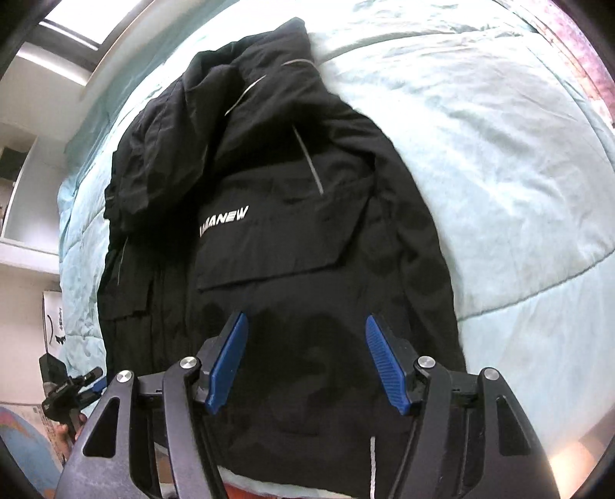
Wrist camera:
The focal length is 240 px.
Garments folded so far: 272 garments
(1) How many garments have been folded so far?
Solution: 272 garments
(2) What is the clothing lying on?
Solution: It is lying on a pale blue-green quilted cover.
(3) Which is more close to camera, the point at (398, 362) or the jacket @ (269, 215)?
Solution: point at (398, 362)
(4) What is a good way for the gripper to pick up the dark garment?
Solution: Pinch a fold of fabric gently
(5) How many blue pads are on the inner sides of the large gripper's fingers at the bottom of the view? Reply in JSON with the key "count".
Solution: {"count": 2}
